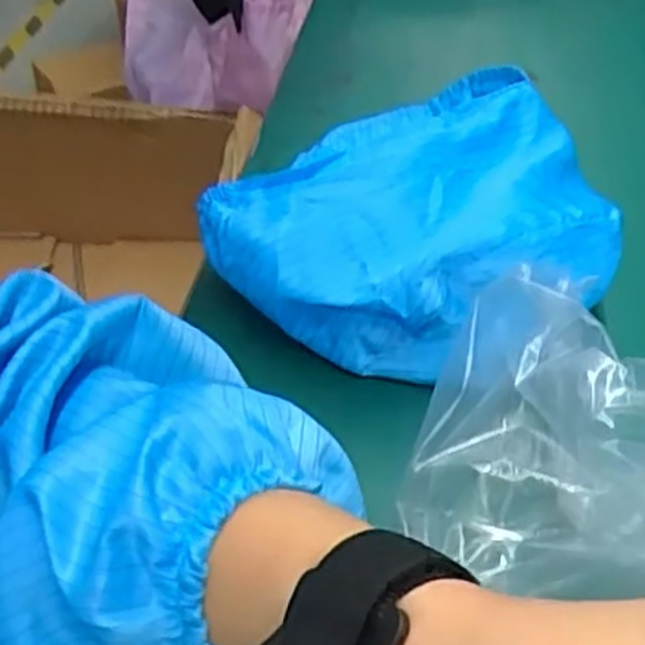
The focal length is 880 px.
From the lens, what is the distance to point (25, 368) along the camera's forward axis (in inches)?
11.67

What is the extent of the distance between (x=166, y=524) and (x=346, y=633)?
6.9 centimetres

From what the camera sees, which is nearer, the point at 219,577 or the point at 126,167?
the point at 219,577

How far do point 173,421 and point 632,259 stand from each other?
1.747ft

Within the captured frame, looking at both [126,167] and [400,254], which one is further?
[126,167]

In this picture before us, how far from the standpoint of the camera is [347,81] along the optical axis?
0.587 m

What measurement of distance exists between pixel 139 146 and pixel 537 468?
22.51 inches

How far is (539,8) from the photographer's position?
709mm

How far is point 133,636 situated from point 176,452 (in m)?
0.051

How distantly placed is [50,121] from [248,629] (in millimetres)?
638

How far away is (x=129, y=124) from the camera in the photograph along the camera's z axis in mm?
781

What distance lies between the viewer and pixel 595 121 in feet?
2.234

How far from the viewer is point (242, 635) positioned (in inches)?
9.75

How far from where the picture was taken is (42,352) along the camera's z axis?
11.80 inches

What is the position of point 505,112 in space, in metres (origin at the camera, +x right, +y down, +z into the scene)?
(0.094, -0.107, 0.442)

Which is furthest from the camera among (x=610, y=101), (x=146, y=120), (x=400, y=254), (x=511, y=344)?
(x=146, y=120)

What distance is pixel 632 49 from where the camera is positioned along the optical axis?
2.313ft

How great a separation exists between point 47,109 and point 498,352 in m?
0.569

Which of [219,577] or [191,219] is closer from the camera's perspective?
[219,577]

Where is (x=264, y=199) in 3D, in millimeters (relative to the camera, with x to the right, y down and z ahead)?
(-25, -56, 406)

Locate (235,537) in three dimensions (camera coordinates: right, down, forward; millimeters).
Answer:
(-23, 59, 244)

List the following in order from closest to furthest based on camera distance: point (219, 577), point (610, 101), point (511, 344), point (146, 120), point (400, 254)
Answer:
point (219, 577) < point (511, 344) < point (400, 254) < point (610, 101) < point (146, 120)

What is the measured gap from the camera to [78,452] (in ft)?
0.881
